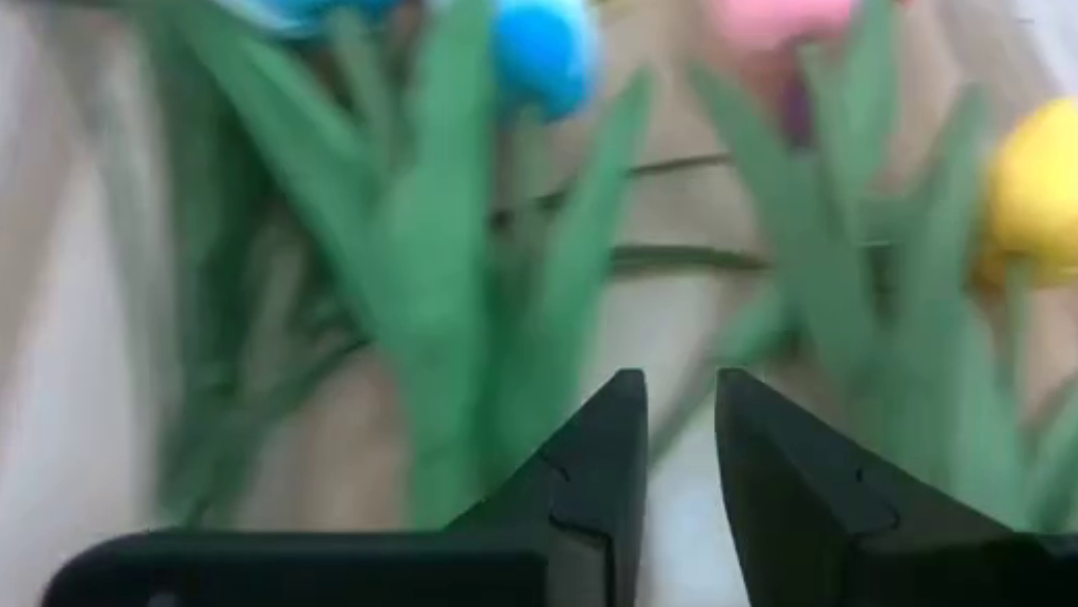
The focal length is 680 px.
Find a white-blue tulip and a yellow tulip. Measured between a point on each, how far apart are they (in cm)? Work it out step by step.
White-blue tulip: pixel (547, 48), depth ≈ 12.9 cm
Yellow tulip: pixel (1056, 192), depth ≈ 14.0 cm
Offset in the image plane ≈ 10.9 cm
Depth offset = 14.0 − 12.9 = 1.1 cm
Distance = √(offset in the image plane² + depth offset²) = √(10.9² + 1.1²) = 11.0 cm
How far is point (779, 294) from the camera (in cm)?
14.2
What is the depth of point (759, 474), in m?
0.083
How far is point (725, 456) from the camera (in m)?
0.097
